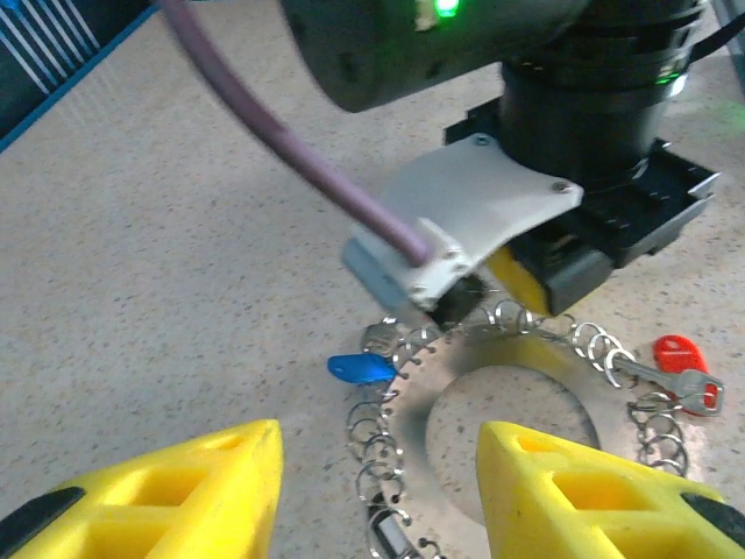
<question>Sanity check: how long is the blue key at 363,367 really?
(a) 13 cm (b) 7 cm (c) 4 cm</question>
<answer>(c)</answer>
<question>Does the blue key at 363,367 measure less than 3 cm from side to side?
(a) No (b) Yes</question>
<answer>(b)</answer>
<question>how far away is the blue key at 363,367 from the camera in this shot
(a) 25 cm (b) 6 cm (c) 12 cm (d) 3 cm</question>
<answer>(a)</answer>
<question>need distance the blue key at 363,367 to the red key at 676,354
(a) 9 cm (b) 17 cm (c) 2 cm (d) 4 cm</question>
<answer>(b)</answer>
